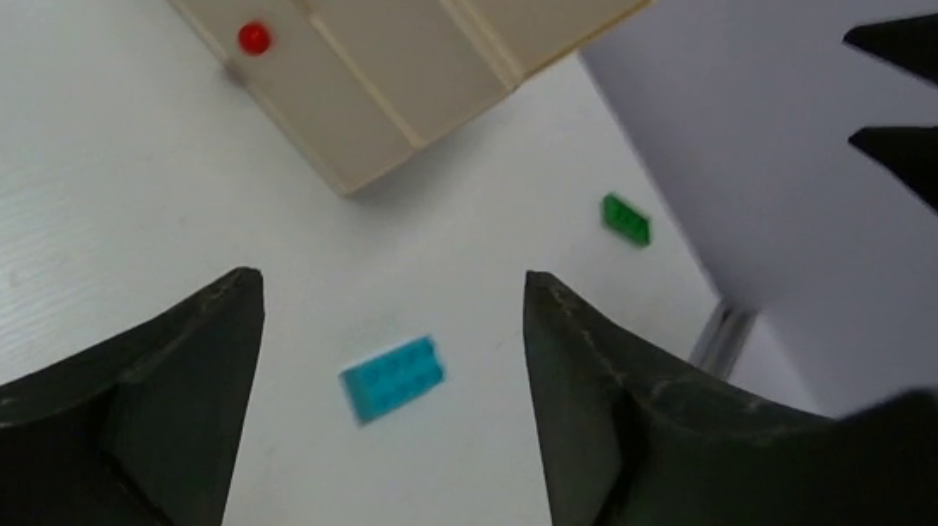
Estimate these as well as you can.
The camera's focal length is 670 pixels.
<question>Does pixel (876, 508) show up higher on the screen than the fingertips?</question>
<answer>no</answer>
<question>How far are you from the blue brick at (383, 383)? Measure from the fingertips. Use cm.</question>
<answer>26.7 centimeters</answer>
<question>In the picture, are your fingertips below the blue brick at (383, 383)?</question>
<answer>no</answer>
